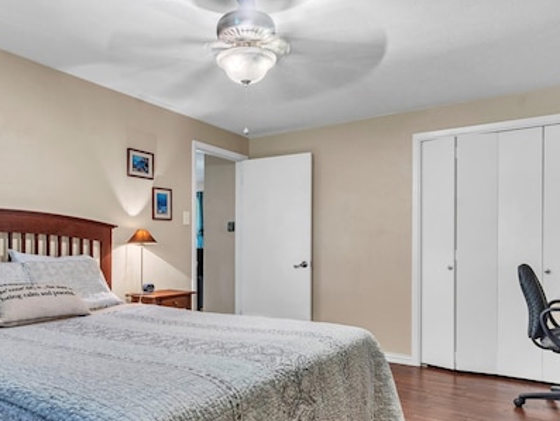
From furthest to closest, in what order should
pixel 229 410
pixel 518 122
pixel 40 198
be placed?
pixel 518 122 > pixel 40 198 > pixel 229 410

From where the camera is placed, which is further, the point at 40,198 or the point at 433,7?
the point at 40,198

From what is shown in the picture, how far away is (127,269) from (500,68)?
3207 mm

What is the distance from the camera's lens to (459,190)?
14.1ft

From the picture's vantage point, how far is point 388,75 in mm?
3520

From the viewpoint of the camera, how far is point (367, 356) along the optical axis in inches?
86.1

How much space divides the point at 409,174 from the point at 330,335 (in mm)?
2740

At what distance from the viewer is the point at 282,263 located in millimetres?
5064

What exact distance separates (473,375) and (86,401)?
12.3ft

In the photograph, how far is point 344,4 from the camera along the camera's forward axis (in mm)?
2430

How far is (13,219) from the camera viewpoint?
283cm

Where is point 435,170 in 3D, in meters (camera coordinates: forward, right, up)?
(4.41, 1.41, 0.37)

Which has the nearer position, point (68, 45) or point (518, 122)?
point (68, 45)

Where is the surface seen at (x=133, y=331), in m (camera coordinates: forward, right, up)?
(2.10, -0.69, -0.57)

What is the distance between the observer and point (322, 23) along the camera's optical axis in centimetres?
261

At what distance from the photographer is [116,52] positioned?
9.63 ft

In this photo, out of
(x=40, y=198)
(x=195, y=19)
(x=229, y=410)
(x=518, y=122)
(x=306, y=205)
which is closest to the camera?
(x=229, y=410)

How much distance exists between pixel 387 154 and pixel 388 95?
0.76 m

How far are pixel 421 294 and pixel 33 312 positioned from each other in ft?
11.0

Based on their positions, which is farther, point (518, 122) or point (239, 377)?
point (518, 122)

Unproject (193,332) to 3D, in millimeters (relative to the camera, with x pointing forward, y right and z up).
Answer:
(2065, -396, -556)

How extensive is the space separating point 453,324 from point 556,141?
172cm

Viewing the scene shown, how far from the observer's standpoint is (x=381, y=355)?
89.4 inches
